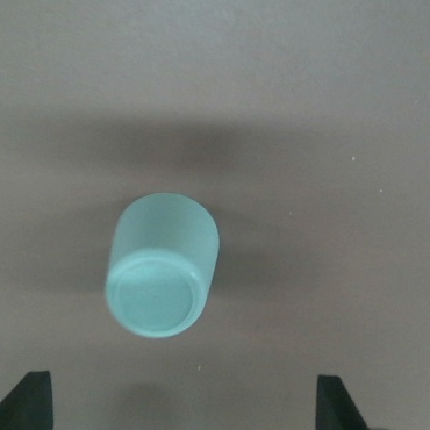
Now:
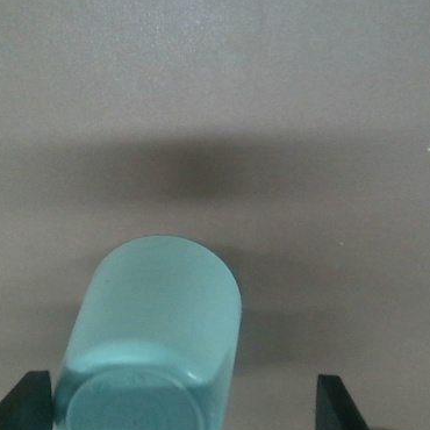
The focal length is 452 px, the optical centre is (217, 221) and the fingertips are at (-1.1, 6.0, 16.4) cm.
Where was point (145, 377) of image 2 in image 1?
[166, 269]
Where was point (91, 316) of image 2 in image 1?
[128, 236]
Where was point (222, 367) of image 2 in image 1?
[208, 274]
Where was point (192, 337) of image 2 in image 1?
[193, 253]
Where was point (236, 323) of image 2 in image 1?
[216, 256]
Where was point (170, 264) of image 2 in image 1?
[179, 211]
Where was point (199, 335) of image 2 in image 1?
[196, 253]
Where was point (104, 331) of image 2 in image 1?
[141, 243]
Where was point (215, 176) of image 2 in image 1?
[215, 154]
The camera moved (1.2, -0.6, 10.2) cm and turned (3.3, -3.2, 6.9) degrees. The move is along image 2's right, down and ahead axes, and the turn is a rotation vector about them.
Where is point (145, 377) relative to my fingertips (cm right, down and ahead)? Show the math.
In image 1: (166, 269)
Lens distortion: small
With the camera's turn undone = (166, 269) rotated by (-3.3, 3.2, -6.9) degrees = (199, 299)
Shift in y = 299 - 377 = -78 px
Pixels from centre = 299 - 221 = 78 px
Depth = (focal length · move down - pixels from centre · move ahead) / shift = (452 · (-0.6) - 78 · 10.2) / (-78) = (-271.2 - 795.6) / (-78) = -1066.8 / (-78) = 13.7 cm
Right of the camera = (x - centre x) · depth / focal length = (145 - 217) · 13.7 / 452 = -2.2 cm
Down from the camera = (y - centre y) · depth / focal length = (377 - 221) · 13.7 / 452 = 4.7 cm
From the fingertips = (right, down, depth) - fingertips = (-2.2, 4.7, 13.7) - (-1.1, 6.0, 16.4) = (-1.1, -1.3, -2.7) cm
Between the fingers? maybe
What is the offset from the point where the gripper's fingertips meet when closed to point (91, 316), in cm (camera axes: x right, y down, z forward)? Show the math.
In image 1: (128, 236)
Lens distortion: small
With the camera's turn undone = (128, 236) rotated by (-3.3, 3.2, -6.9) degrees = (158, 271)
Shift in x = 158 - 91 = 67 px
Pixels from centre = 158 - 217 = -59 px
Depth = (focal length · move right - pixels from centre · move ahead) / shift = (452 · 1.2 - (-59) · 10.2) / 67 = (542.4 - (-601.8)) / 67 = 1144.2 / 67 = 17.1 cm
Right of the camera = (x - centre x) · depth / focal length = (91 - 217) · 17.1 / 452 = -4.8 cm
Down from the camera = (y - centre y) · depth / focal length = (316 - 221) · 17.1 / 452 = 3.6 cm
From the fingertips = (right, down, depth) - fingertips = (-4.8, 3.6, 17.1) - (-1.1, 6.0, 16.4) = (-3.7, -2.4, 0.7) cm
Between the fingers? no
